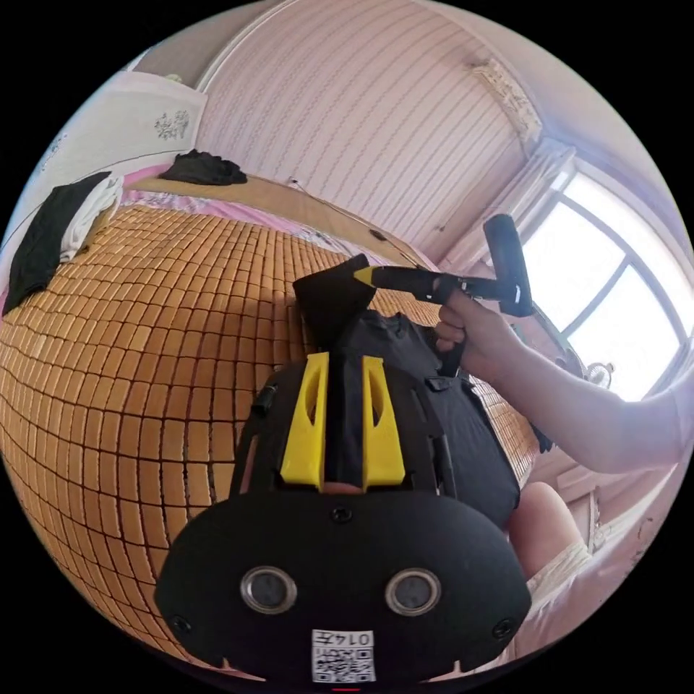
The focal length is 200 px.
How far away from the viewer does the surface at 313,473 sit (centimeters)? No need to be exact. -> Measured from the camera, the surface at 313,473 is 6cm away.
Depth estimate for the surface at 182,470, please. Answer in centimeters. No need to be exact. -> The camera sees the surface at 182,470 at a depth of 12cm.
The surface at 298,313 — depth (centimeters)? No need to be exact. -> The estimated depth of the surface at 298,313 from the camera is 33cm.
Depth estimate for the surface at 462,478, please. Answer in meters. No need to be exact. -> The z-distance from the camera to the surface at 462,478 is 0.28m.
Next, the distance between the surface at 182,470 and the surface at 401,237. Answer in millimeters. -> Going straight from the surface at 182,470 to the surface at 401,237 covers 2111mm.
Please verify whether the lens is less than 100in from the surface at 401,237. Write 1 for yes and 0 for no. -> 1
